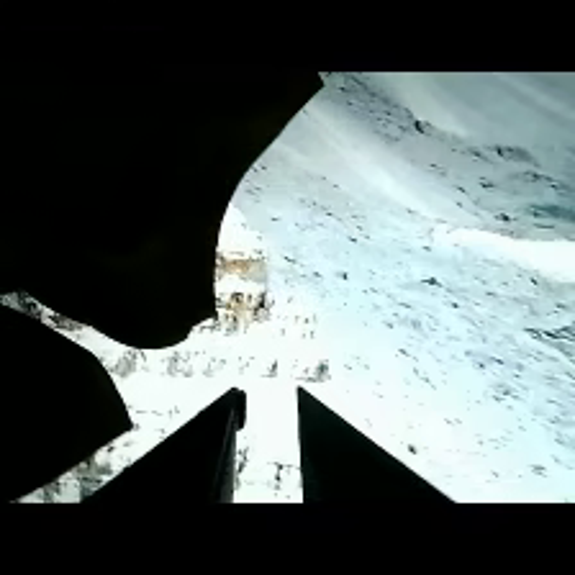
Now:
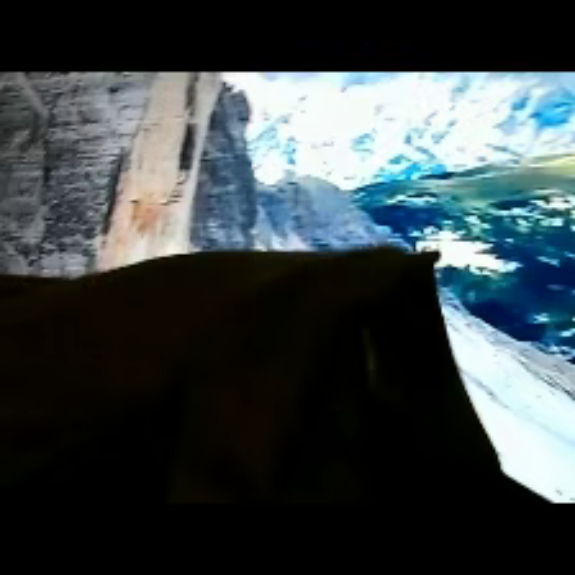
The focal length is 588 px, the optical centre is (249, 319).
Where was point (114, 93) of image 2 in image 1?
out of view
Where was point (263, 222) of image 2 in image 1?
out of view
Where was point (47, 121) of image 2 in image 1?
out of view
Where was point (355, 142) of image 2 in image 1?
out of view
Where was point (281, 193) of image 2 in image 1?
out of view
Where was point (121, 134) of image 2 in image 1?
out of view
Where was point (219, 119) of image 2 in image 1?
out of view
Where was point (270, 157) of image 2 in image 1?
out of view
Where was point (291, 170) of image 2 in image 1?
out of view
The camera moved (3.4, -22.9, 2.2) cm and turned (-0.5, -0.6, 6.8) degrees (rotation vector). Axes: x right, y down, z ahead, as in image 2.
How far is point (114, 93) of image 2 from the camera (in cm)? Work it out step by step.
Same point in image 1: out of view, so can't triangulate
Estimated depth ≈ 42.9 cm
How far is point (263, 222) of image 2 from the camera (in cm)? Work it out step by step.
Same point in image 1: out of view, so can't triangulate
Estimated depth ≈ 39.9 cm
